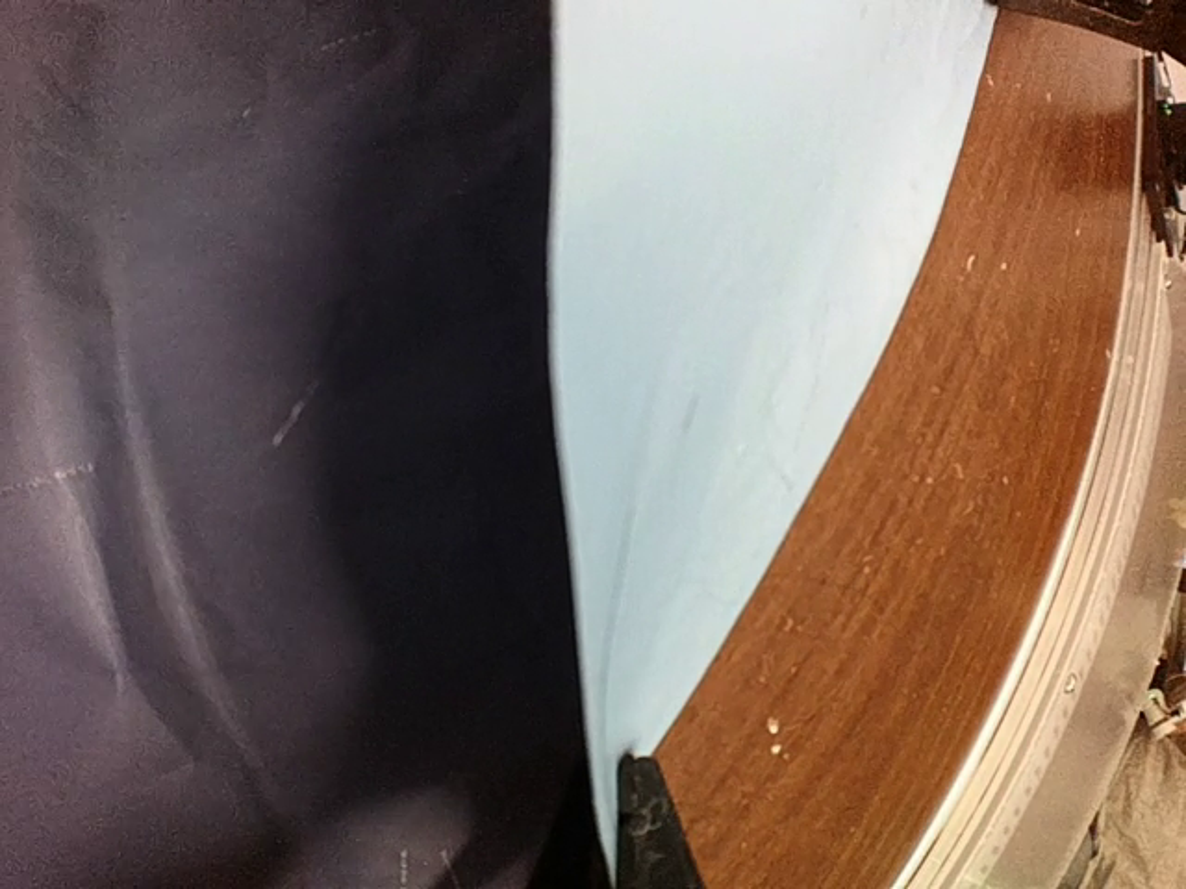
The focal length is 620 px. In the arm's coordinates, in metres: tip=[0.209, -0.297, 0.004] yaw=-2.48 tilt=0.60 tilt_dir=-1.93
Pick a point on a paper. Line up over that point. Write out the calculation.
Paper: pixel (755, 152)
Going straight down, the gripper lands at: (607, 779)
Gap right in the picture ≈ 0.027 m
Gap up in the picture ≈ 0.105 m
Picture right, in the arm's axes = (cos(yaw), sin(yaw)) = (cos(-2.48), sin(-2.48)) = (-0.789, -0.614)
Picture up, in the arm's axes = (-sin(yaw), cos(yaw)) = (0.614, -0.789)
Move = gap right · picture right + gap up · picture up = 0.027 · (-0.789, -0.614) + 0.105 · (0.614, -0.789) = (0.043, -0.099) m
Target = tip + move = (0.209, -0.297) + (0.043, -0.099) = (0.252, -0.396) m
Distance to move = √(0.043² + (-0.099)²) = 0.108 m
Lined up before moving (within 0.02 m)? 0.108 ≥ 0.02, so no
